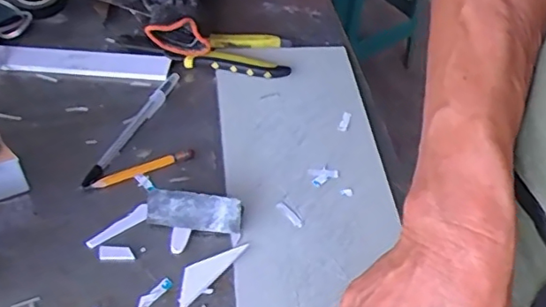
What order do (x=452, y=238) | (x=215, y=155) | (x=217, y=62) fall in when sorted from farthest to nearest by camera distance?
(x=217, y=62)
(x=215, y=155)
(x=452, y=238)

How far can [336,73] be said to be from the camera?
58.6 cm

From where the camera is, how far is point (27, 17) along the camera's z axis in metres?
0.562

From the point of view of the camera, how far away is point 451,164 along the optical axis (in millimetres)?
297

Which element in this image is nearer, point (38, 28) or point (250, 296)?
point (250, 296)

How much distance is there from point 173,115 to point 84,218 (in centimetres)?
13.1

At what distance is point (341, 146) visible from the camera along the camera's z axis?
20.59 inches

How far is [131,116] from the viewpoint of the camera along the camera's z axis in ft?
1.720

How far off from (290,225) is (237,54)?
0.205m

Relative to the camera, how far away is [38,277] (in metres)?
0.414

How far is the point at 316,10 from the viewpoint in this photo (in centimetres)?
66.9

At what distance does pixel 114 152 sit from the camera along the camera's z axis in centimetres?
49.9

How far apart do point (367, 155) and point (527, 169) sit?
22.0 cm

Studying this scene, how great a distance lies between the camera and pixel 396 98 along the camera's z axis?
5.683ft

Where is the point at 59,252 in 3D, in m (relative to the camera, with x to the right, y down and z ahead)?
(-0.158, 0.074, 0.429)

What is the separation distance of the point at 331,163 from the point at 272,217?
0.079 meters

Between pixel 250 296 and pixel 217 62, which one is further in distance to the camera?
pixel 217 62

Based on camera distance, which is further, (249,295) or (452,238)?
(249,295)

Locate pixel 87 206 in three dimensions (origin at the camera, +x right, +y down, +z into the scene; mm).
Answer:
(-149, 43, 463)

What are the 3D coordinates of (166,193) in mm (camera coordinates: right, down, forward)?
(-81, 31, 441)

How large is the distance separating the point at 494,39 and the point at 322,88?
27.5 cm

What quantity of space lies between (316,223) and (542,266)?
176 mm

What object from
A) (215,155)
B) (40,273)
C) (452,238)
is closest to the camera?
(452,238)
